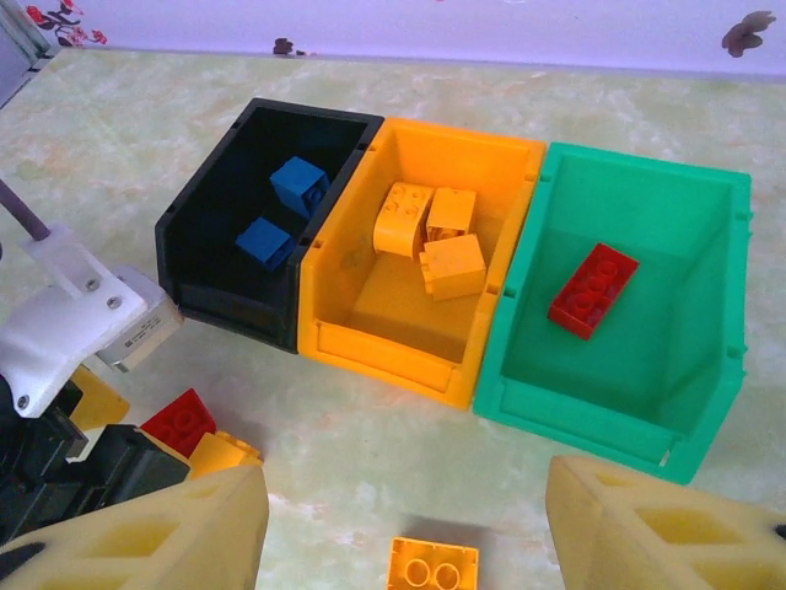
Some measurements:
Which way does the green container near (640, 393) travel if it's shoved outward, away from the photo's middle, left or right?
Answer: right
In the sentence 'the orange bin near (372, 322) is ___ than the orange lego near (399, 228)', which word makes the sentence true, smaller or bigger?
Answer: bigger
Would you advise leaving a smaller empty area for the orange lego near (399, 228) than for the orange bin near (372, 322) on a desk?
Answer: yes
